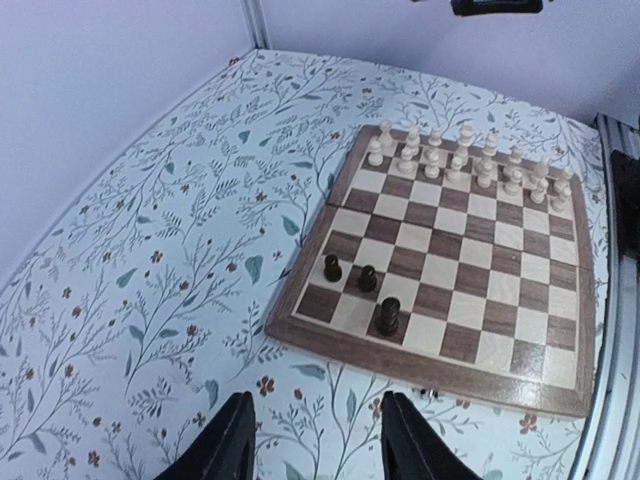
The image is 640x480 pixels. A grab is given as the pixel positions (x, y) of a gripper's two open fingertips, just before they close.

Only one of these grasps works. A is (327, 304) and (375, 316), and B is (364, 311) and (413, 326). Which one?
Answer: B

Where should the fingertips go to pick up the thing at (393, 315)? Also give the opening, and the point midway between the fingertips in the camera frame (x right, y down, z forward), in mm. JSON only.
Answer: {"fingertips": [[367, 317], [409, 324]], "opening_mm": 33, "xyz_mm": [54, 65, 250]}

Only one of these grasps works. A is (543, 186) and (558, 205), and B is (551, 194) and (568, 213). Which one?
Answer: B

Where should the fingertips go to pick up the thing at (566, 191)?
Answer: [[551, 193], [569, 212]]

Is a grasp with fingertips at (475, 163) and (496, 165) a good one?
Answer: Yes

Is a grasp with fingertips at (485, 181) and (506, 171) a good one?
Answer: No

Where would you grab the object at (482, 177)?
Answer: [[470, 162], [501, 167]]

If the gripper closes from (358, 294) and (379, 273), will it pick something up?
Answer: Yes

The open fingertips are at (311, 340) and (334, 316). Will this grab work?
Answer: No

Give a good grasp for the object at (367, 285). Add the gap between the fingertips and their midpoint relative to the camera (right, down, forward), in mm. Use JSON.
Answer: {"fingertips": [[344, 294], [391, 273]], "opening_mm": 44, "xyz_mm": [43, 41, 281]}

